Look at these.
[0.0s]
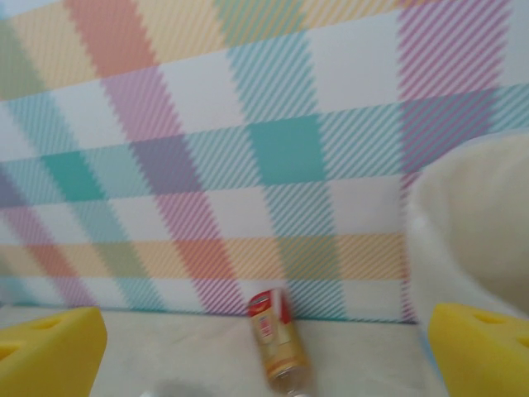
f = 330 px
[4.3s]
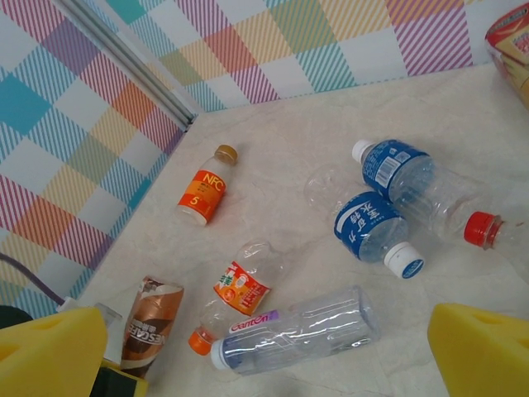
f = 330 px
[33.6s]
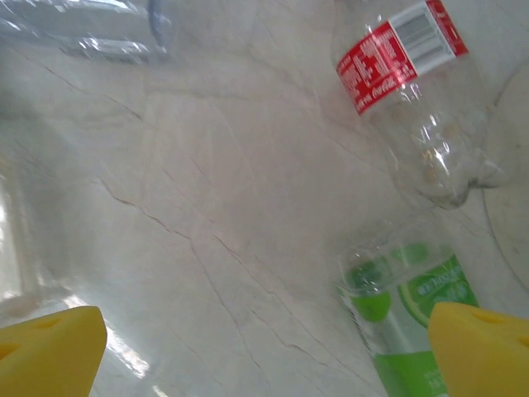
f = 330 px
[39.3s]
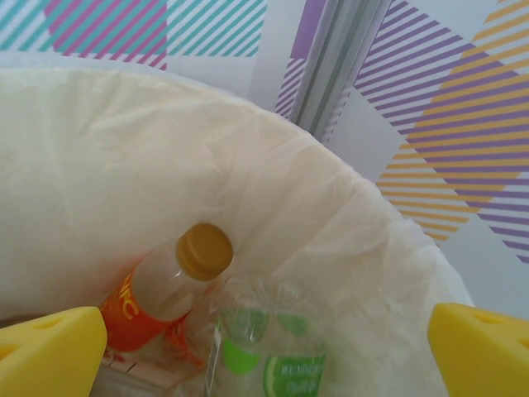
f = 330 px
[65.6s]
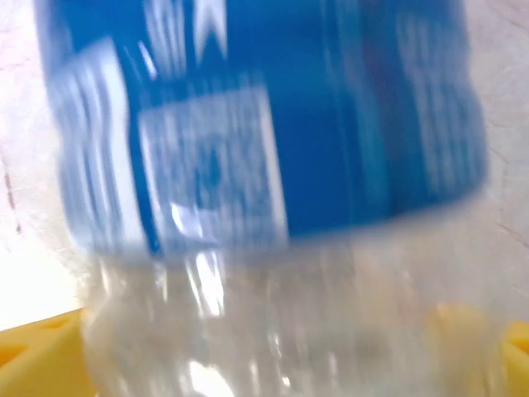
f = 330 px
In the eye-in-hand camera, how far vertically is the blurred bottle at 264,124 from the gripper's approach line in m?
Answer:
up by 0.051 metres
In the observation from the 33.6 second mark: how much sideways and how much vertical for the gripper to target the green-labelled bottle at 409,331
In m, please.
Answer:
right by 0.069 metres / down by 0.051 metres
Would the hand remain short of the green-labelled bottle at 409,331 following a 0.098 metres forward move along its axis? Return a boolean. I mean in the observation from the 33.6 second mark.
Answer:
false
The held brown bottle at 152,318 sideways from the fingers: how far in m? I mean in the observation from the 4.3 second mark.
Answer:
left by 0.137 metres
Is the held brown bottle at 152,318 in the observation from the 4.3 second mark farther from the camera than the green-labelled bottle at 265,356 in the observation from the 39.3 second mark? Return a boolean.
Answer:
true
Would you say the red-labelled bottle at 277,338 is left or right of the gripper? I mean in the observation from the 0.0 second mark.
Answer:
right
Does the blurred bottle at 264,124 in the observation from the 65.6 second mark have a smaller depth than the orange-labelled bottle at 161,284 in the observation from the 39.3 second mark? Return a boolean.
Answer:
true
